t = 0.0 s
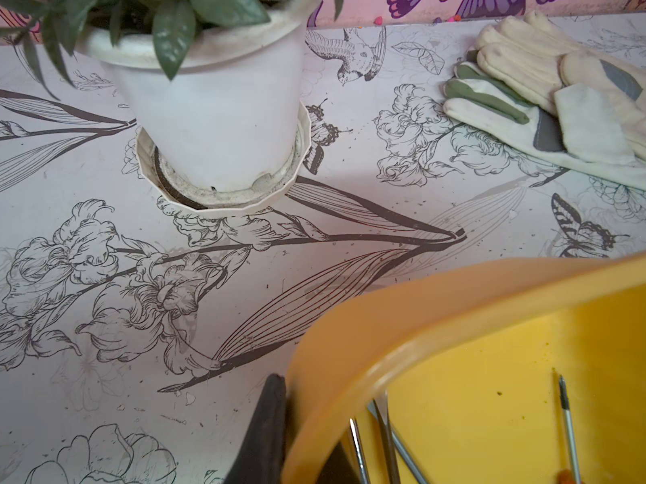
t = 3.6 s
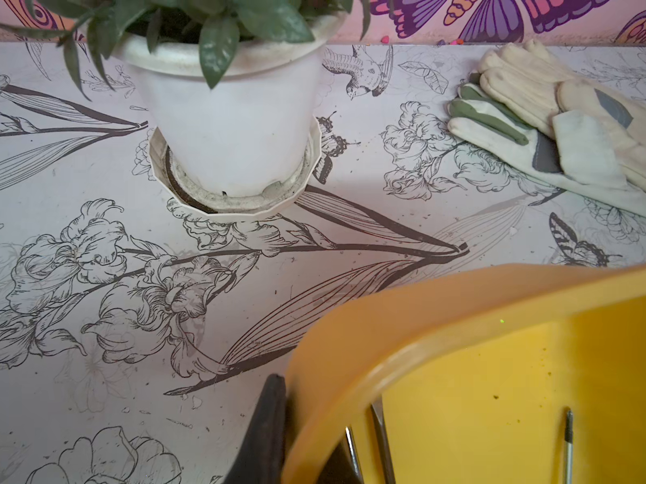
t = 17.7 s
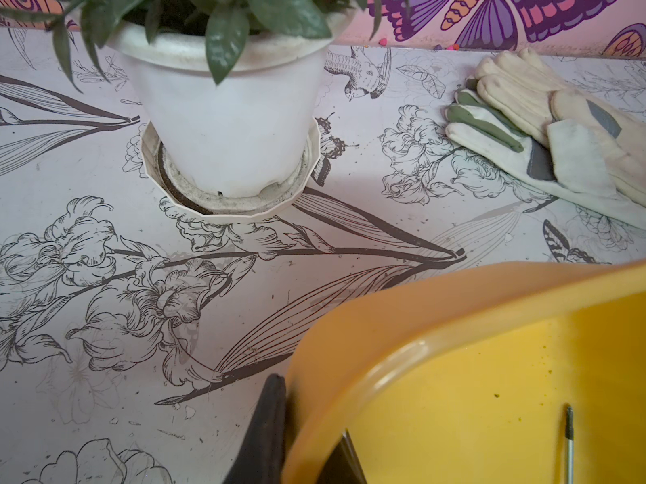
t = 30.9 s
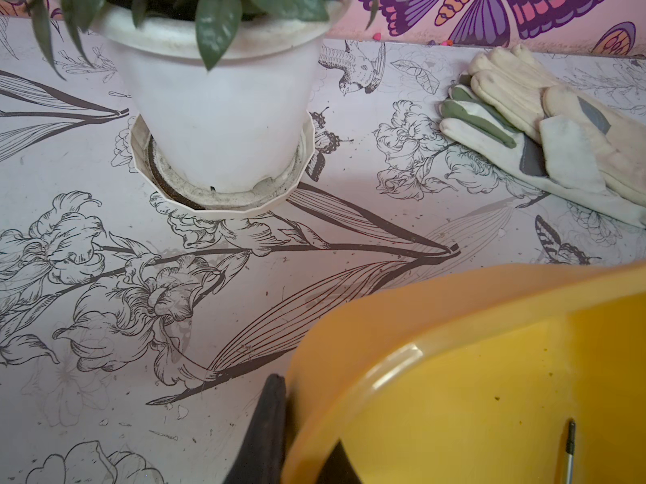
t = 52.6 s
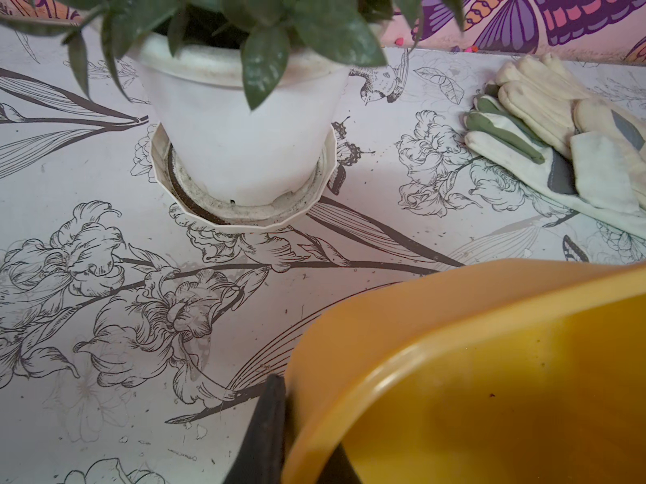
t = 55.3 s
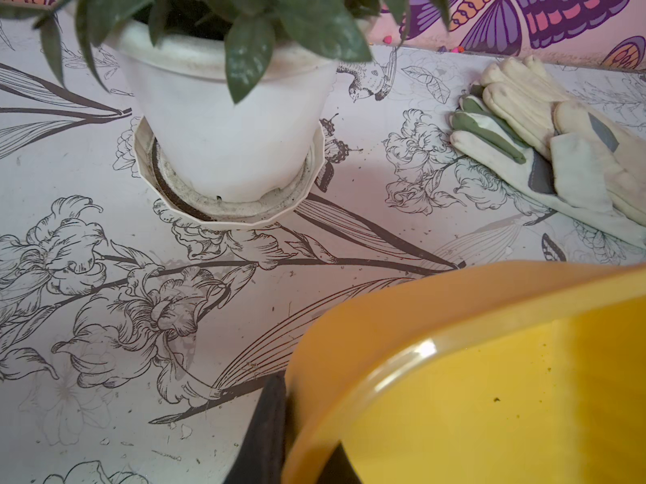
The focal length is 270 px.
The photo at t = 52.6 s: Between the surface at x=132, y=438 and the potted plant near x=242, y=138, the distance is 19.0 cm.
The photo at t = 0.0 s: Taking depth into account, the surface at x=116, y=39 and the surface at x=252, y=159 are 11.2 cm apart.
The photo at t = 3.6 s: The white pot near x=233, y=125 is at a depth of 16.7 cm.
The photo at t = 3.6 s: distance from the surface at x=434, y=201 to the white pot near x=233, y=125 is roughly 20.5 cm
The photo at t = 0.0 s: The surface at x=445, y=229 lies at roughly 25.7 cm from the camera.
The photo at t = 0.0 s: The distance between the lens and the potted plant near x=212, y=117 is 16.1 cm.
